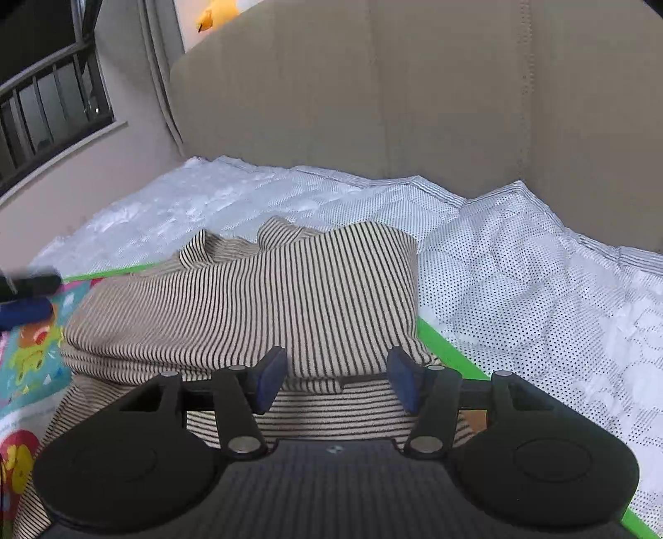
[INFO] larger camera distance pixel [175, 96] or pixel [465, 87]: pixel [175, 96]
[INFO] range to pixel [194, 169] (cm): 64.1
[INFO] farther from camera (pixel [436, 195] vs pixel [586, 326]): pixel [436, 195]
